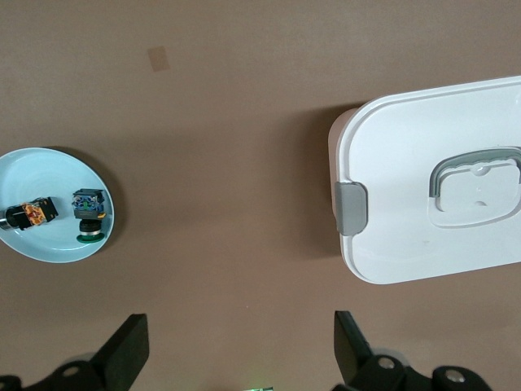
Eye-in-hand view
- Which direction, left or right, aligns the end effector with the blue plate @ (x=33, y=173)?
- left
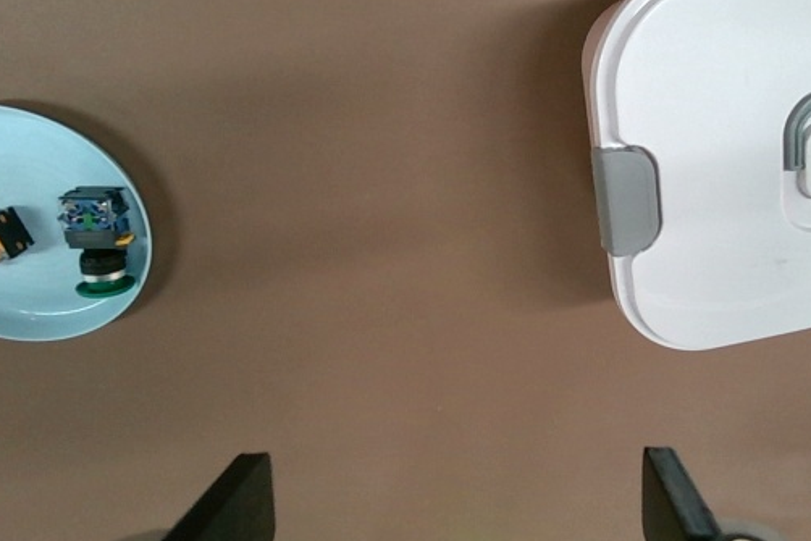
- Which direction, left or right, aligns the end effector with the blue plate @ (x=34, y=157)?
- left
